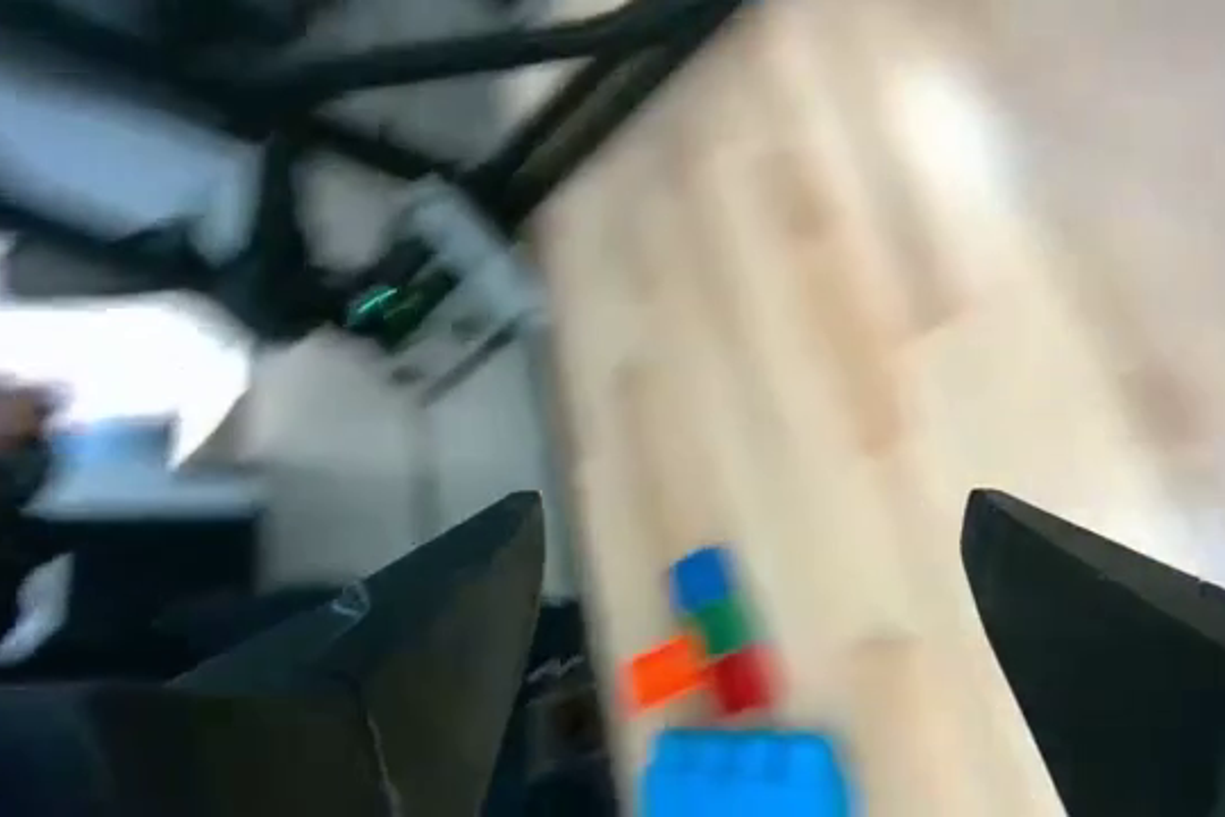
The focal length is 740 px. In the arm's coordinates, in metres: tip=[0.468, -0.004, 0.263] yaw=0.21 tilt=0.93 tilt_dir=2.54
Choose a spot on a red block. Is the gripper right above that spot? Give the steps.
Red block: pixel (738, 670)
Where the gripper would land: (1175, 572)
Error right in the image ≈ -0.217 m
Error up in the image ≈ -0.048 m
Image right, in the arm's axes = (cos(yaw), sin(yaw)) = (cos(0.21), sin(0.21)) = (0.978, 0.208)
Image up, in the arm's axes = (-sin(yaw), cos(yaw)) = (-0.208, 0.978)
Move = error right × image right + error up × image up = -0.217 × (0.978, 0.208) + (-0.048) × (-0.208, 0.978) = (-0.202, -0.092) m
Target = tip + move = (0.468, -0.004) + (-0.202, -0.092) = (0.266, -0.096) m
Length of the move = √((-0.202)² + (-0.092)²) = 0.222 m
Lined up (within 0.02 m)? 0.222 ≥ 0.02, so no
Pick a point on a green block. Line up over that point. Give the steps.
Green block: pixel (722, 627)
Where the gripper would land: (1175, 572)
Error right in the image ≈ -0.227 m
Error up in the image ≈ -0.025 m
Image right, in the arm's axes = (cos(yaw), sin(yaw)) = (cos(0.21), sin(0.21)) = (0.978, 0.208)
Image up, in the arm's axes = (-sin(yaw), cos(yaw)) = (-0.208, 0.978)
Move = error right × image right + error up × image up = -0.227 × (0.978, 0.208) + (-0.025) × (-0.208, 0.978) = (-0.217, -0.072) m
Target = tip + move = (0.468, -0.004) + (-0.217, -0.072) = (0.251, -0.076) m
Length of the move = √((-0.217)² + (-0.072)²) = 0.229 m
Lined up before the move (within 0.02 m)? 0.229 ≥ 0.02, so no
